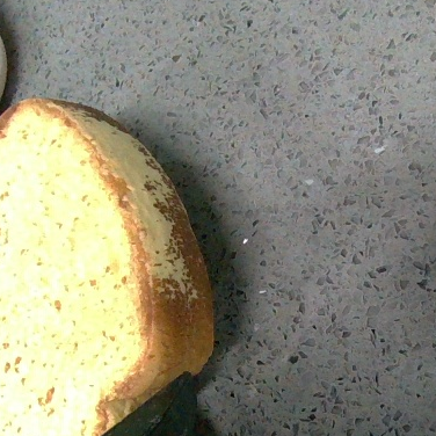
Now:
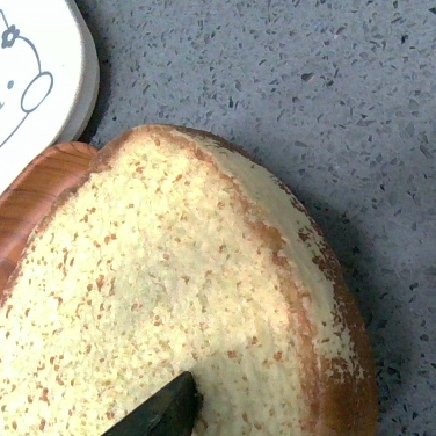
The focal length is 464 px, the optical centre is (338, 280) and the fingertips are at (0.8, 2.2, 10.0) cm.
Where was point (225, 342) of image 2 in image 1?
[88, 273]
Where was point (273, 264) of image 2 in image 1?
[119, 208]
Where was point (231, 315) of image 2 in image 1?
[92, 251]
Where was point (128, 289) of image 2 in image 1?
[18, 237]
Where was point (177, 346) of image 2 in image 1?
[54, 281]
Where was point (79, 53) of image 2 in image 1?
out of view
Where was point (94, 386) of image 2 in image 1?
out of view
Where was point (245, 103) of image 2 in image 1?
[128, 83]
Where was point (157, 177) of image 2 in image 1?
[37, 142]
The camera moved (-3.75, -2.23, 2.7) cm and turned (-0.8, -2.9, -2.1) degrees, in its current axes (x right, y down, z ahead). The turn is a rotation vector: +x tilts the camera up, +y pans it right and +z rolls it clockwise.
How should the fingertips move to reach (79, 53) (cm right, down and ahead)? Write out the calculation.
In image 1: out of view, so can't triangulate
Depth by eye ≈ 16.5 cm
Right of the camera ≈ -9.4 cm
Down from the camera ≈ -8.2 cm
Offset = (right, down, depth) − fingertips = (-9.4, -8.2, 16.5) − (0.8, 2.2, 10.0) = (-10.2, -10.4, 6.5) cm
Between the fingers? no
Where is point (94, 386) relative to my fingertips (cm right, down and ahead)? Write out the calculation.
In image 1: out of view, so can't triangulate
Depth by eye ≈ 11.6 cm
Right of the camera = (x − centre x) × depth / focal length = (94 − 338) × 11.6 / 464 = -6.1 cm
Down from the camera = (y − centre y) × depth / focal length = (386 − 280) × 11.6 / 464 = 2.6 cm
Offset = (right, down, depth) − fingertips = (-6.1, 2.6, 11.6) − (0.8, 2.2, 10.0) = (-6.9, 0.4, 1.6) cm
Between the fingers? no
